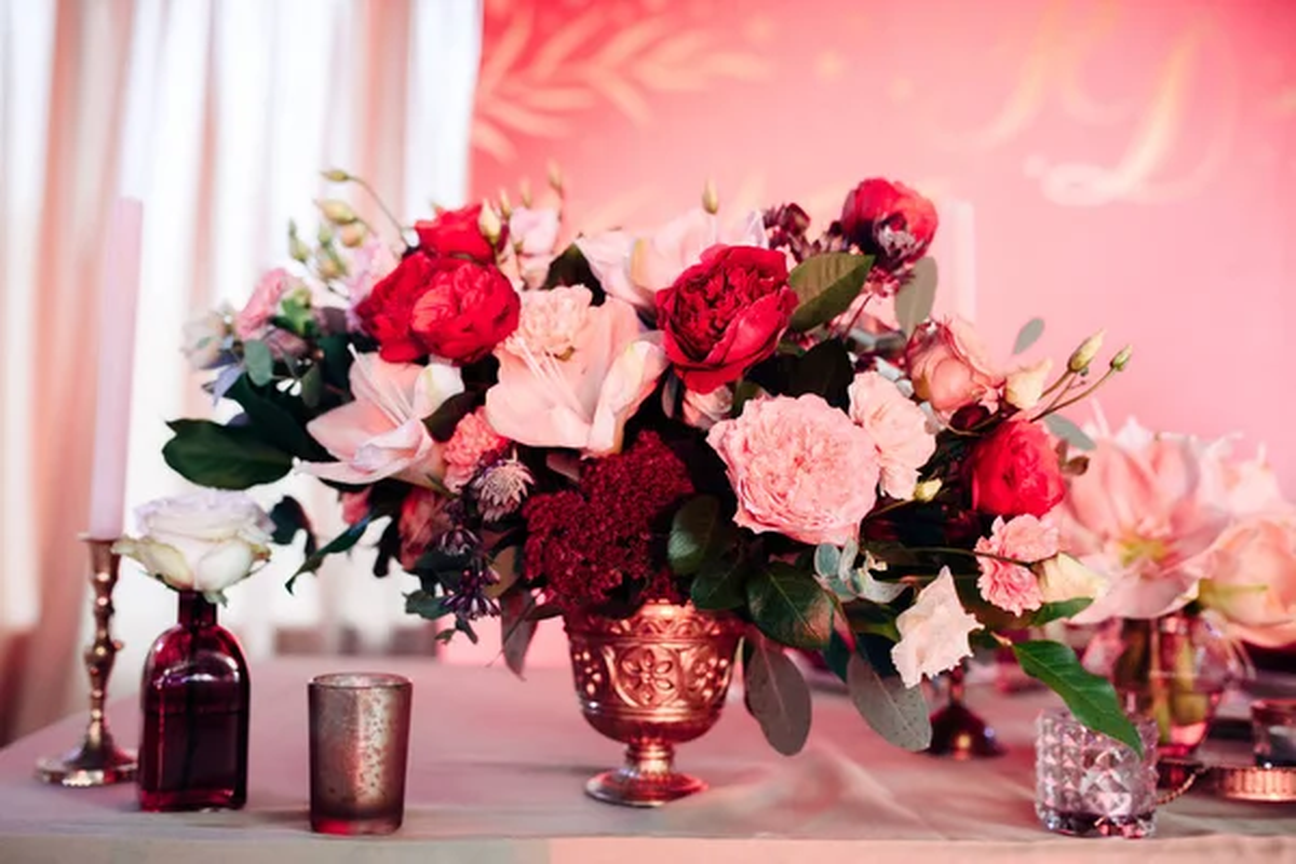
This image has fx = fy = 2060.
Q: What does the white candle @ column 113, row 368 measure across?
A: 0.02m
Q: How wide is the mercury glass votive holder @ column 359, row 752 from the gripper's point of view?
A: 0.06m
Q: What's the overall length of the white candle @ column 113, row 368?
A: 0.23m
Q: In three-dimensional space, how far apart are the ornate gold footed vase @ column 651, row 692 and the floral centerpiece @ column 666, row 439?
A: 0.17m
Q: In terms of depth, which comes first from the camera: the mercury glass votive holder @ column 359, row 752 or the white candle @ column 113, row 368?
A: The mercury glass votive holder
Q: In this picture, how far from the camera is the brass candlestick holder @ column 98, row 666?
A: 1.44m
